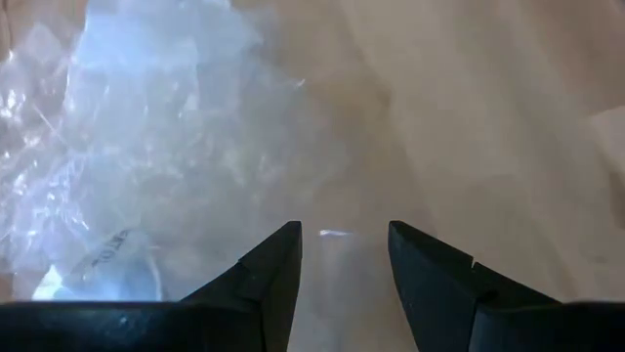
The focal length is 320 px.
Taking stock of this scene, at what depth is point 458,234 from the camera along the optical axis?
0.135 metres

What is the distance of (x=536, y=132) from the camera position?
14.7 centimetres

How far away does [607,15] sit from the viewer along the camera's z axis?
16.3cm

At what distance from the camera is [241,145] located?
147 mm

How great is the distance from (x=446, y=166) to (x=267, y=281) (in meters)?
0.109

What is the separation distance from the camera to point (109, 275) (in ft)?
0.435

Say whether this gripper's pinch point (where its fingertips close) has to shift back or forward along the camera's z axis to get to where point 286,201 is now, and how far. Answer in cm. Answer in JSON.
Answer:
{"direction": "forward", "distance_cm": 3.0}

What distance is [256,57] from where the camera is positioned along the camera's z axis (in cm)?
16.0

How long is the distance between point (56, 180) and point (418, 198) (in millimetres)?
164

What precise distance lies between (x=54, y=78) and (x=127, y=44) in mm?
39

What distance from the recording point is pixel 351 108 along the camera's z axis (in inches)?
5.96

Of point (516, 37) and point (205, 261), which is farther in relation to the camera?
point (516, 37)

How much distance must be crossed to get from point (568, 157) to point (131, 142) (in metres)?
0.203

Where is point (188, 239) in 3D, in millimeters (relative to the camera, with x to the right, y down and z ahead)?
(-54, 26, 136)

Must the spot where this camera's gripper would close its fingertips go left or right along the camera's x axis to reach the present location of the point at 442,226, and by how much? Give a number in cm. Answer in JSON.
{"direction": "right", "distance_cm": 4.5}

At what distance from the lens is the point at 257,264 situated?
72mm

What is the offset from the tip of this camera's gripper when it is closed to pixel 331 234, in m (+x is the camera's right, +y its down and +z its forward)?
(-0.003, 0.005, 0.027)

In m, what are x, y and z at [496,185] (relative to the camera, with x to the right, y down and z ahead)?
(0.082, 0.003, 0.141)

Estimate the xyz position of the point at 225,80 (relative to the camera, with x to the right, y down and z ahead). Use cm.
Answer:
(-4.4, -4.8, 15.6)

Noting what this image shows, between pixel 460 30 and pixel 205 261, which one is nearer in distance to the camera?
pixel 205 261

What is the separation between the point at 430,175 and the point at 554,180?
56 millimetres

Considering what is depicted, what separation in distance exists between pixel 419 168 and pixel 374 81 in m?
0.048

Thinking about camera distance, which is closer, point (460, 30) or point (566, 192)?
point (566, 192)

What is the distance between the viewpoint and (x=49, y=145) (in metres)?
0.147

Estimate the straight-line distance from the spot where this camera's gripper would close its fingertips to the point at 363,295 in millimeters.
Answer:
36
